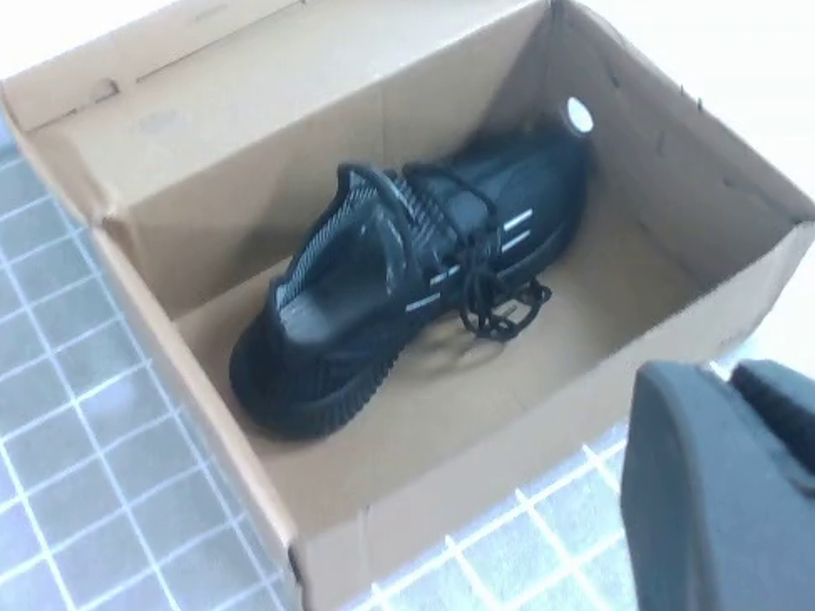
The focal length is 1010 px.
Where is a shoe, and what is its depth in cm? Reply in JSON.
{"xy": [457, 235], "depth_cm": 58.7}
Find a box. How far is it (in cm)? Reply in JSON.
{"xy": [193, 131], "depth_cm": 60.1}
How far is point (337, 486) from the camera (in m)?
0.572
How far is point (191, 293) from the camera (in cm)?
62.2
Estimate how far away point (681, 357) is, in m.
0.548
